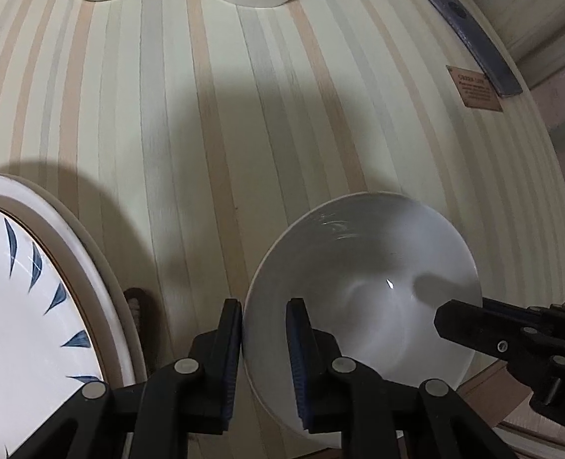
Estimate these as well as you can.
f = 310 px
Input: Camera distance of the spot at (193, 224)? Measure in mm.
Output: About 164 millimeters.
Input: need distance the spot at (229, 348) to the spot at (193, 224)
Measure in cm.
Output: About 9.3 centimeters.
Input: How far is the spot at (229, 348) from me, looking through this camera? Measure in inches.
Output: About 3.4 inches.
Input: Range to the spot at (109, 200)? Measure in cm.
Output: About 15.5 centimeters.
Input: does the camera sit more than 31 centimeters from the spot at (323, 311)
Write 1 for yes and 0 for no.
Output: 0
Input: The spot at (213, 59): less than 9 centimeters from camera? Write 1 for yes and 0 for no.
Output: 0
